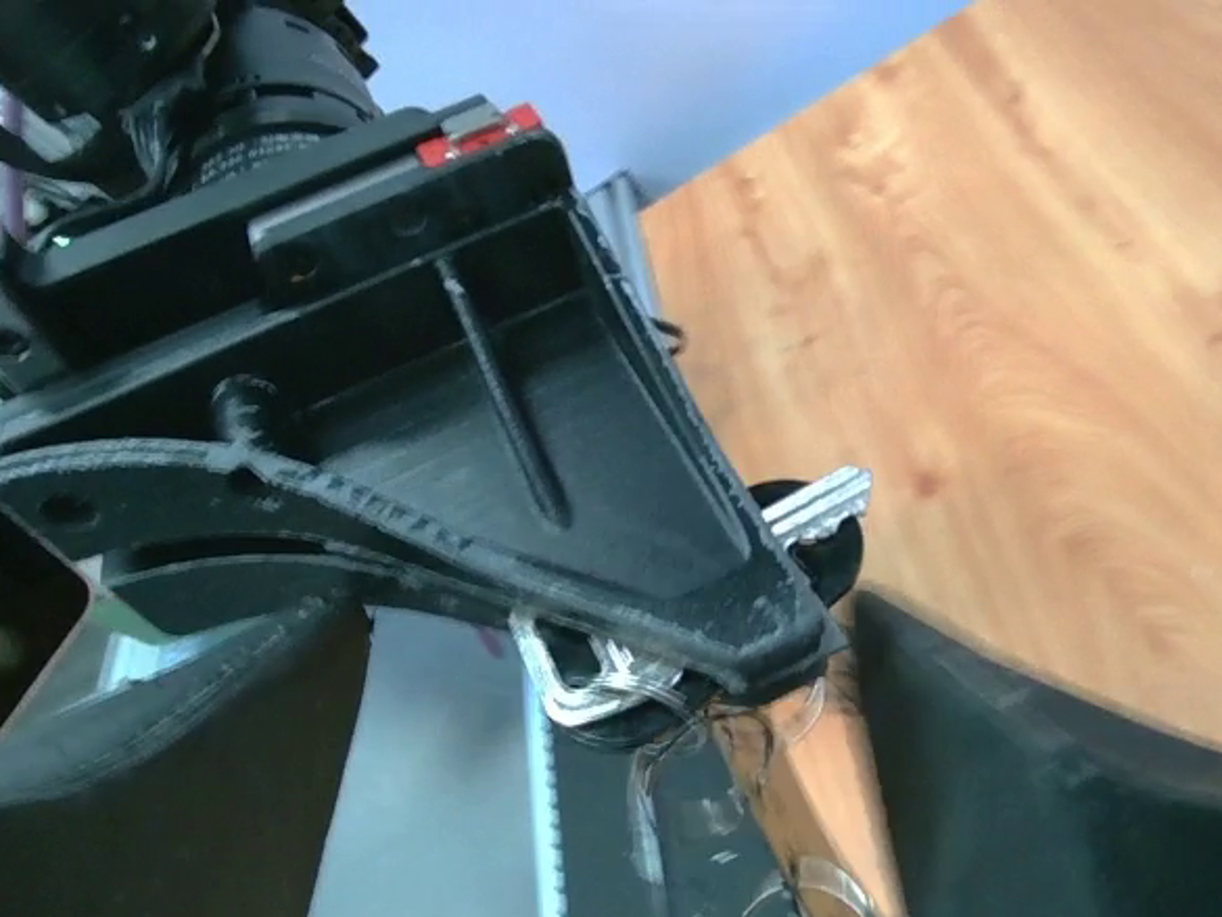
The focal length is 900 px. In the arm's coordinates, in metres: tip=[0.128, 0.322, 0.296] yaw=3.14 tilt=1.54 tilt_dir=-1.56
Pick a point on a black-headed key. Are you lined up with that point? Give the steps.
Black-headed key: at (815, 508)
Going straight down, the gripper lands at: (575, 604)
Offset right in the picture ~ 0.045 m
Offset up in the picture ~ -0.003 m
Picture right, in the arm's axes = (cos(yaw), sin(yaw)) = (cos(3.14), sin(3.14)) = (-1.000, 0.002)
Picture up, in the arm's axes = (-sin(yaw), cos(yaw)) = (-0.002, -1.000)
Move = offset right * picture right + offset up * picture up = 0.045 * (-1.000, 0.002) + (-0.003) * (-0.002, -1.000) = (-0.045, 0.003) m
Goal = tip + move = (0.128, 0.322) + (-0.045, 0.003) = (0.083, 0.325) m
Length of the move = sqrt((-0.045)**2 + 0.003**2) = 0.045 m
Lined up (within 0.02 m)? 0.045 >= 0.02, so no
